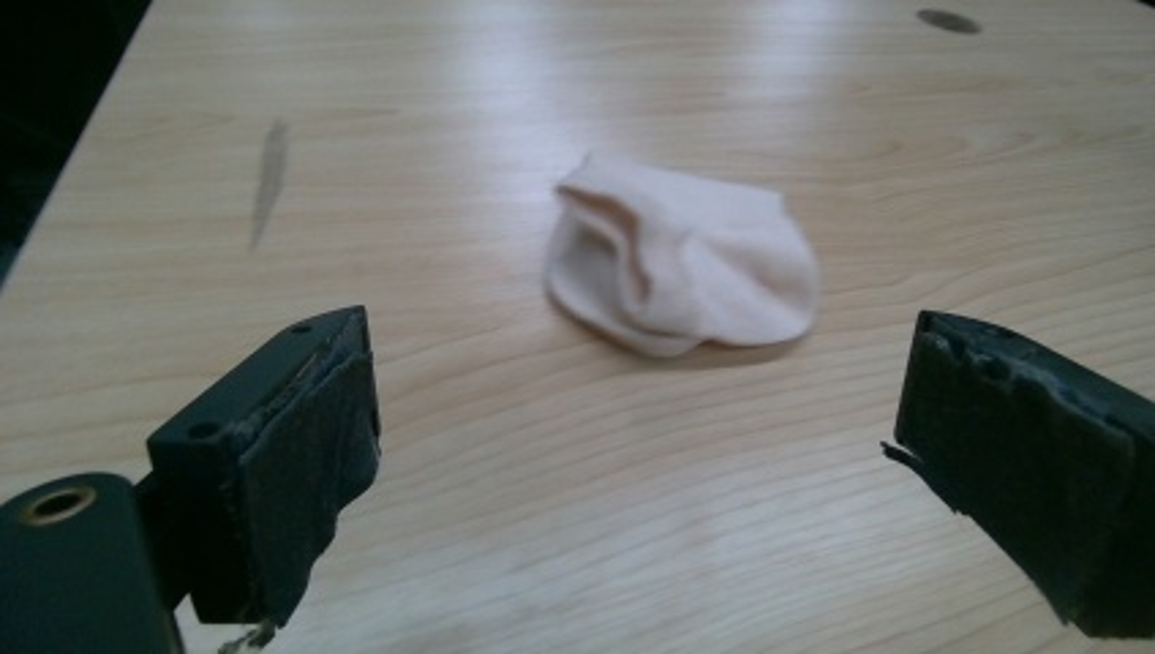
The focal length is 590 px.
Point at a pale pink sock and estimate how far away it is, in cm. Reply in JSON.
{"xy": [679, 265], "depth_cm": 18.8}
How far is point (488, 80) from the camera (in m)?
0.31
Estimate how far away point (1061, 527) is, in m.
0.07
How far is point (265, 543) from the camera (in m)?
0.06
